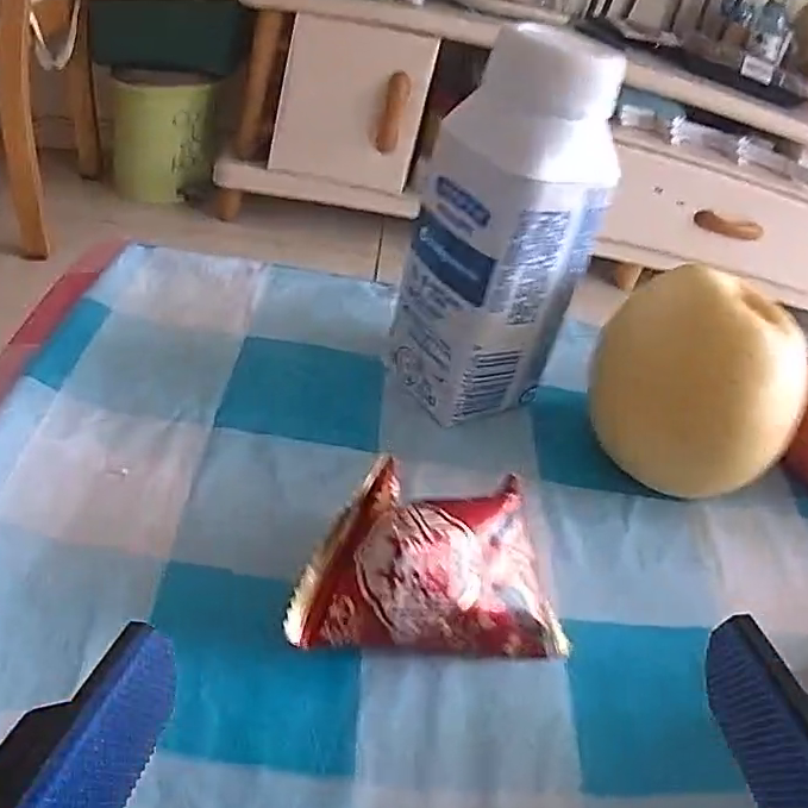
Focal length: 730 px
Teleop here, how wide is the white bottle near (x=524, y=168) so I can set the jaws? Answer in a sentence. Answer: For the white bottle near (x=524, y=168), the width is 58 mm.
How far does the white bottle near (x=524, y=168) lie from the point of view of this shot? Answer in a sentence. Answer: The white bottle near (x=524, y=168) is at a depth of 199 mm.
